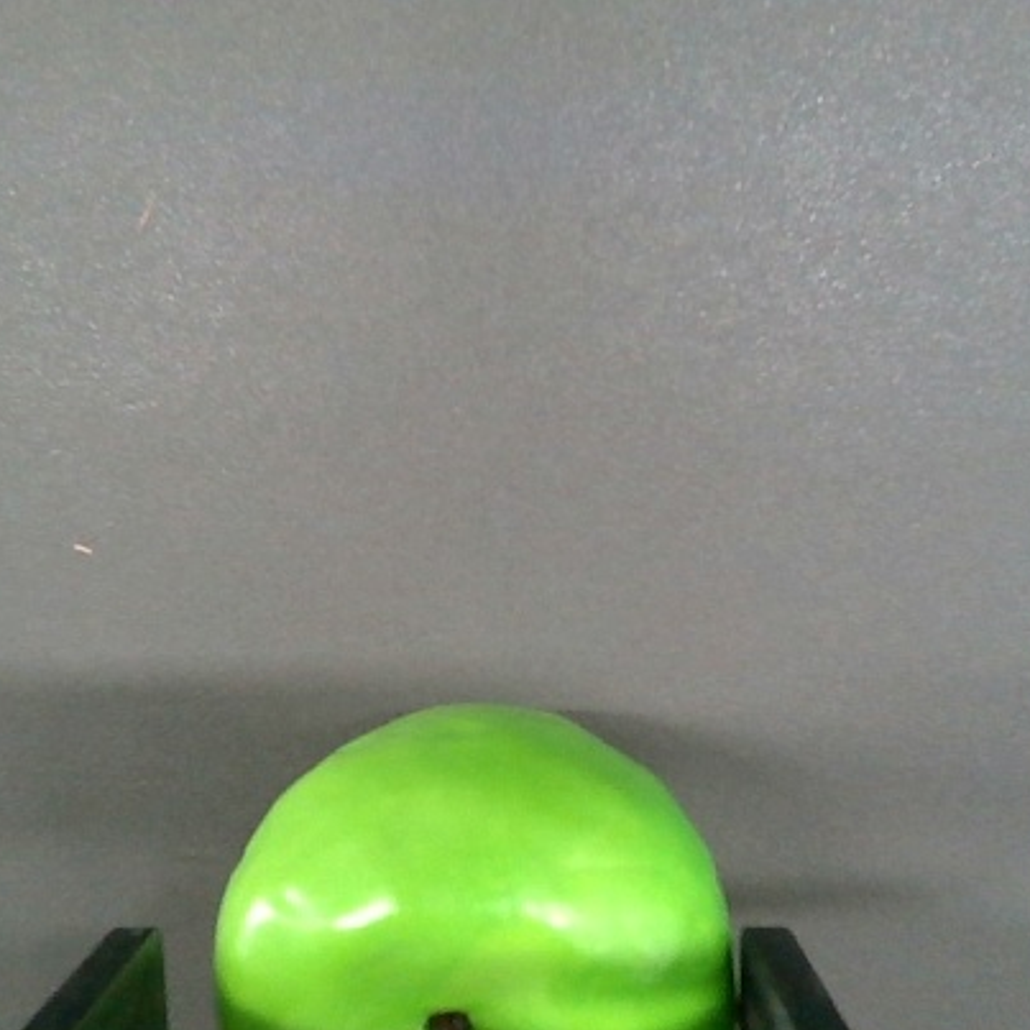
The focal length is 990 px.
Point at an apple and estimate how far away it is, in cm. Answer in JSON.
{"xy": [471, 949], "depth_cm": 12.5}
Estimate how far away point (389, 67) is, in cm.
17.7
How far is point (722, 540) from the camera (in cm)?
18.5
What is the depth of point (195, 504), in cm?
18.9
